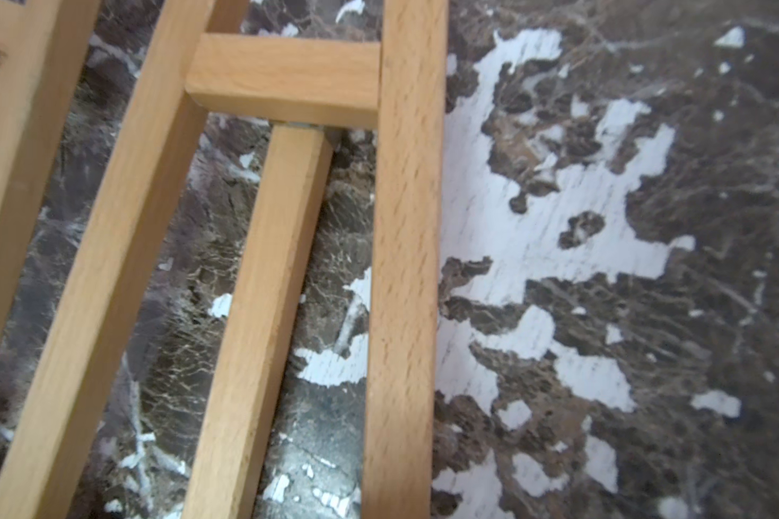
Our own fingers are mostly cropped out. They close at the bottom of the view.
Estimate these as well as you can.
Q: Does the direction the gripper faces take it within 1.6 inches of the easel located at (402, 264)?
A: No.
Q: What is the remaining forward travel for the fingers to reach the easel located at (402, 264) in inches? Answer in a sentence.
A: Ignoring sideways offset, the easel located at (402, 264) is ahead of the fingertips along the gripper's axis by 1 inch.
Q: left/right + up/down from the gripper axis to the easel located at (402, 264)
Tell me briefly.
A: You'd move 0.2 inches right and 2.2 inches up.
